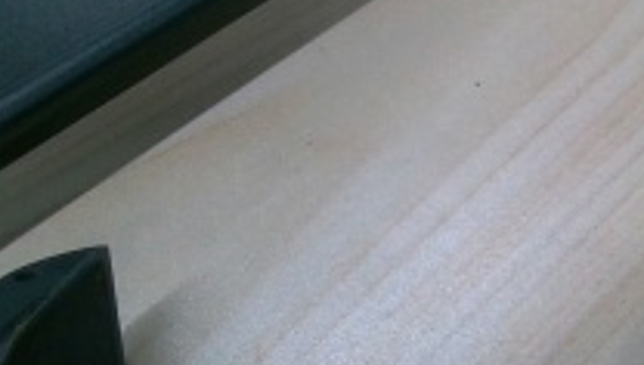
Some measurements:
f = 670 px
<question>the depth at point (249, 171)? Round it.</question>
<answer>14 cm</answer>
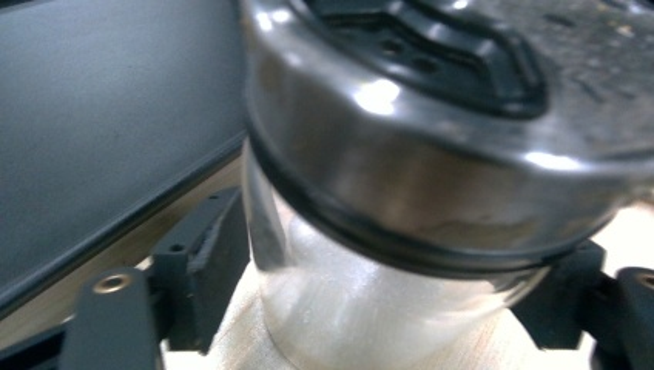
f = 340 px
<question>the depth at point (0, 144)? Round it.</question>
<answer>14 cm</answer>
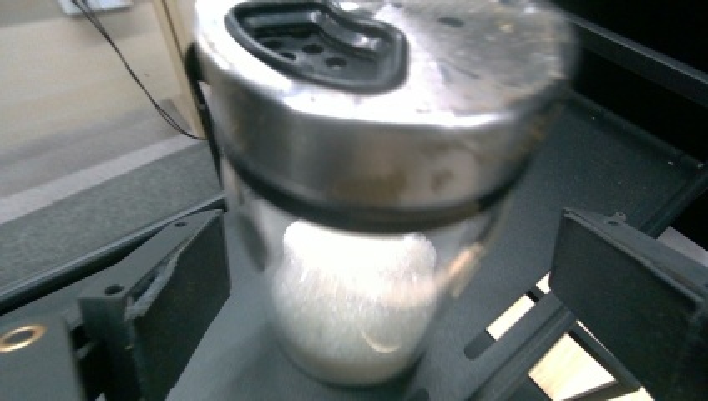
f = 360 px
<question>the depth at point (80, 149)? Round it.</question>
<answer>148 cm</answer>
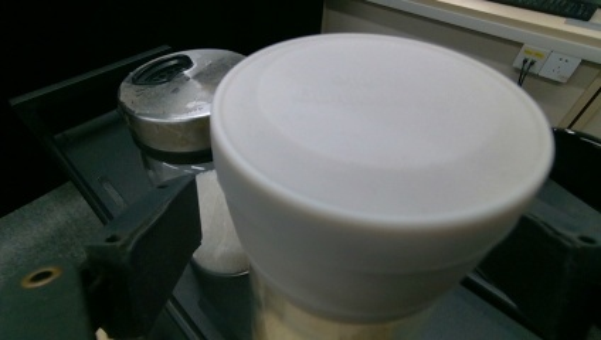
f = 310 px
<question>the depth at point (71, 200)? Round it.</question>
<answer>140 cm</answer>
